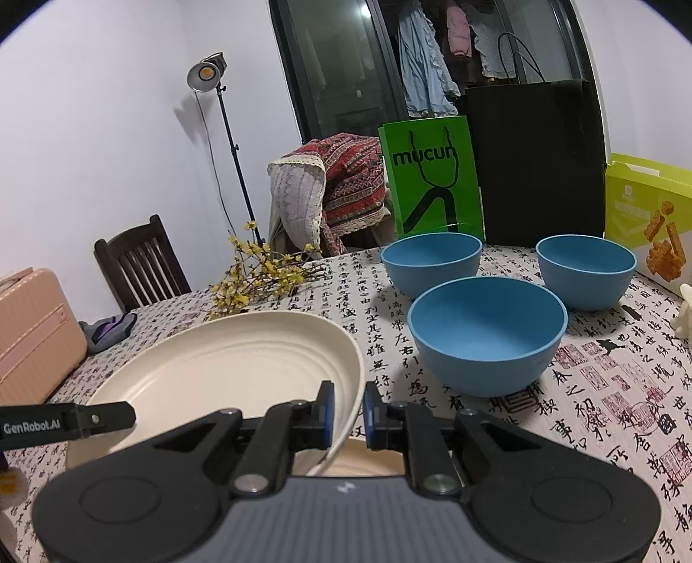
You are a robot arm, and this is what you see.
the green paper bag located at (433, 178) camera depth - 578 millimeters.
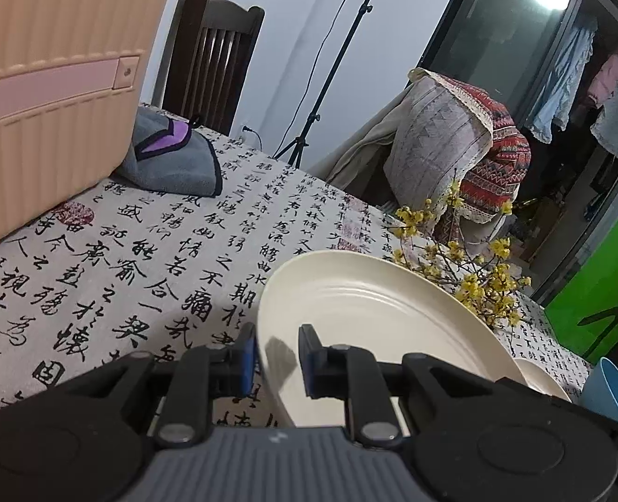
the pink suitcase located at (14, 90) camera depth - 140 millimeters.
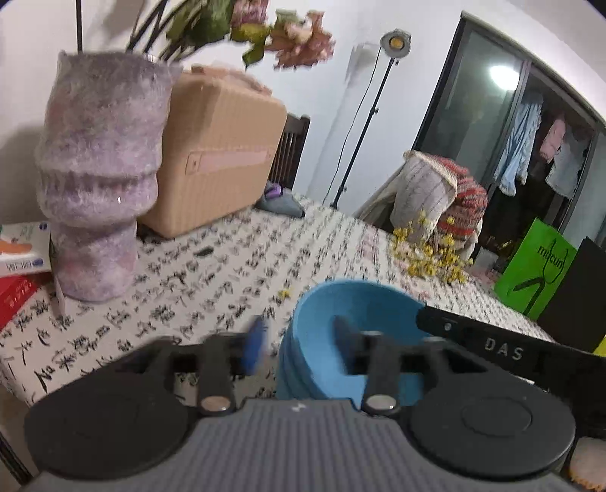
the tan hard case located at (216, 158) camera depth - 392 millimeters.
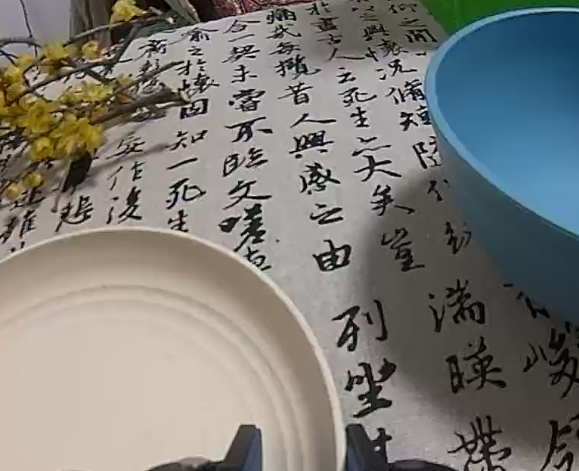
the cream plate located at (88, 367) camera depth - 190 millimeters.
